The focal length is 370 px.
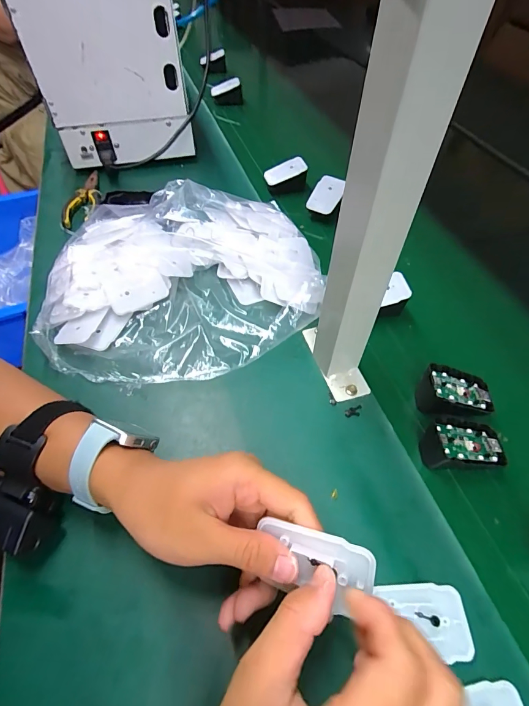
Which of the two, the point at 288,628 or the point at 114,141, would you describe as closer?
the point at 288,628

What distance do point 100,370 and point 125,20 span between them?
0.48 m

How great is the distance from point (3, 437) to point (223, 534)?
0.19 m

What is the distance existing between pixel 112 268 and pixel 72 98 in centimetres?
32.6

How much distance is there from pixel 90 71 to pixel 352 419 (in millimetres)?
615

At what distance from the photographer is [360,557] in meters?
0.20

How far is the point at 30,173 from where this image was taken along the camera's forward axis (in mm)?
1258

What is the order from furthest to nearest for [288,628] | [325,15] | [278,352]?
[325,15] > [278,352] > [288,628]

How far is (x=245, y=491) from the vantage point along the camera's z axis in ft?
0.71

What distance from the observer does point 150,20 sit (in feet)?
1.67

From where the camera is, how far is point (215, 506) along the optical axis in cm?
21.9

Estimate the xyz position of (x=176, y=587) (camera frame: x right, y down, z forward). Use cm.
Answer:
(-6.8, 18.1, 28.4)

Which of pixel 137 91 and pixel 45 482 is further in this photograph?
pixel 137 91

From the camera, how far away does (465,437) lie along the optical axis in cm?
33.3

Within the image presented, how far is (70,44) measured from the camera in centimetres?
50.8

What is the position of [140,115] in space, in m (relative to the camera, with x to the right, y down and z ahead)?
(-0.201, -0.385, 0.596)

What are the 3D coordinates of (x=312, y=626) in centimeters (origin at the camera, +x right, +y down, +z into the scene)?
(2.3, 13.2, 17.8)

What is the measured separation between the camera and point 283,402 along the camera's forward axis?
1.234 feet

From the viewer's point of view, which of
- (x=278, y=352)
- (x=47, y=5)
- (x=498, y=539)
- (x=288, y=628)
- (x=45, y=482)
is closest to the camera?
(x=288, y=628)

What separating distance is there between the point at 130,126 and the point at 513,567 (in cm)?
75.2

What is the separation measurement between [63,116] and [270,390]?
549 millimetres

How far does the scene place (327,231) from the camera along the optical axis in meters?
0.58

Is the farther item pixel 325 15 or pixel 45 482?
pixel 325 15
